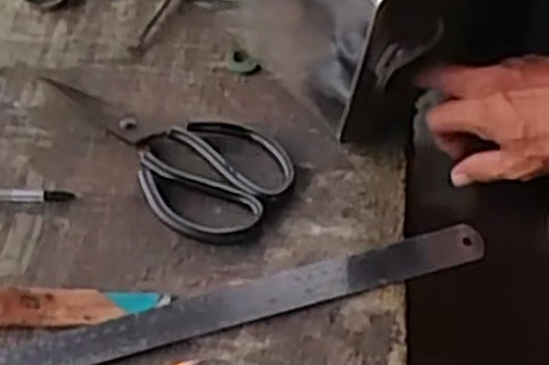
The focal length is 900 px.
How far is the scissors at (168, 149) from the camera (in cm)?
65.9
